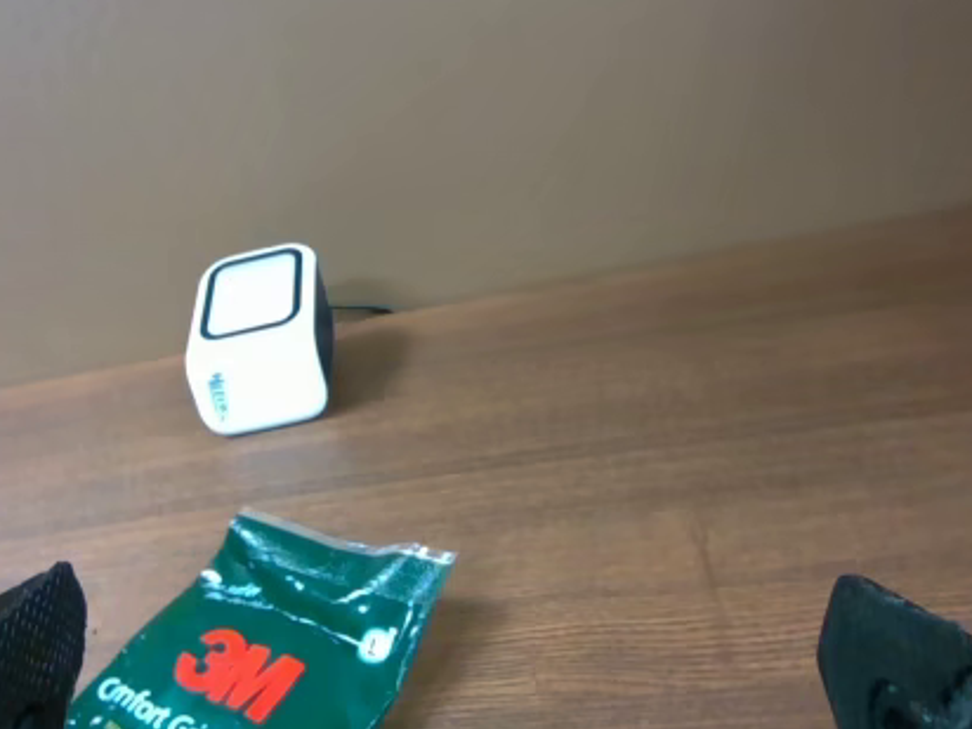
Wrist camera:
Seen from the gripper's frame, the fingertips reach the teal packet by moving 81 millimetres to the left, 187 millimetres down and 154 millimetres forward.
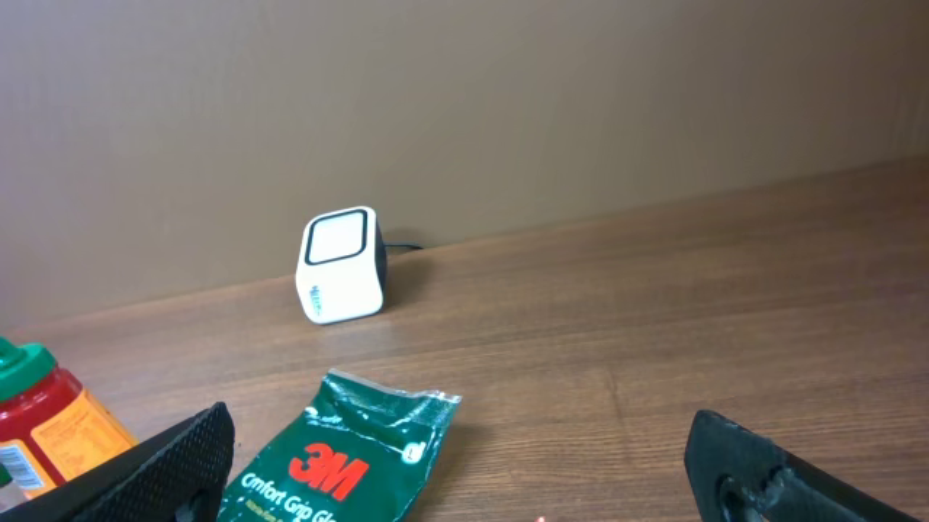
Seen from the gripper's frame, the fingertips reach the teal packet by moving 81 millimetres to the left, 187 millimetres down and 154 millimetres forward.
